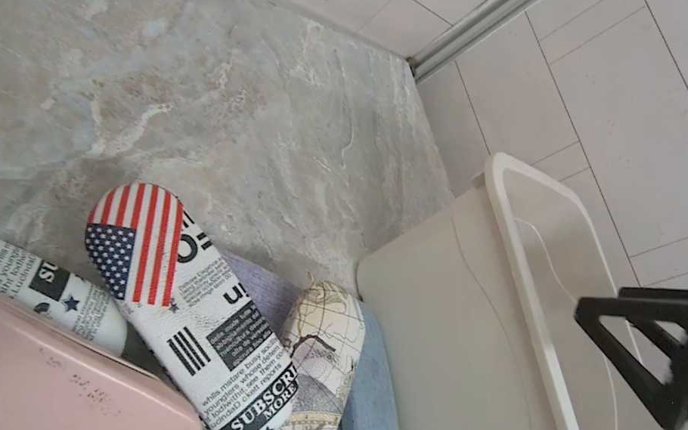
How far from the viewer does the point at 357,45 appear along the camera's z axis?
656mm

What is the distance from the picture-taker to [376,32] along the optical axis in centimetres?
70.8

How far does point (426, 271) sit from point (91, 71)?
0.293m

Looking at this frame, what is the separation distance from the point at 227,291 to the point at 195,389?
2.13 inches

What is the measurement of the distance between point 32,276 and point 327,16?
1.610ft

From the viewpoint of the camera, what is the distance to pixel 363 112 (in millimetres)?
608

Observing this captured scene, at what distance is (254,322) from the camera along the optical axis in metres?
0.304

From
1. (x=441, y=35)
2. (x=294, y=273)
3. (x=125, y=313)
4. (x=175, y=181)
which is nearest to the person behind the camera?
(x=125, y=313)

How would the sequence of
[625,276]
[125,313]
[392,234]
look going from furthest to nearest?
1. [625,276]
2. [392,234]
3. [125,313]

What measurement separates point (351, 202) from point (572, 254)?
24.6 centimetres

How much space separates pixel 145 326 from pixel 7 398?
0.239ft

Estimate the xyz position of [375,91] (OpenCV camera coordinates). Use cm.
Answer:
(3.9, -14.7, 64.9)

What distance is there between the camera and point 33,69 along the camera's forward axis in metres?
0.327

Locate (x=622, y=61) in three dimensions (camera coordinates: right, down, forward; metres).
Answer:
(0.348, -0.179, 0.632)

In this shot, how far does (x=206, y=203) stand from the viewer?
38.8 cm

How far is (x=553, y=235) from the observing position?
546 mm

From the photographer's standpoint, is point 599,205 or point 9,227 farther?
point 599,205

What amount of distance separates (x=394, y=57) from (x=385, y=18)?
0.055m

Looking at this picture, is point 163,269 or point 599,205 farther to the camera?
point 599,205

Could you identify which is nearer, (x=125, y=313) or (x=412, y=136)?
(x=125, y=313)

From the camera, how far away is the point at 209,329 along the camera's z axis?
0.291 metres

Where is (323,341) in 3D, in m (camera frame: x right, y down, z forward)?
(-0.015, 0.081, 0.344)

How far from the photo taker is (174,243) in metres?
0.297
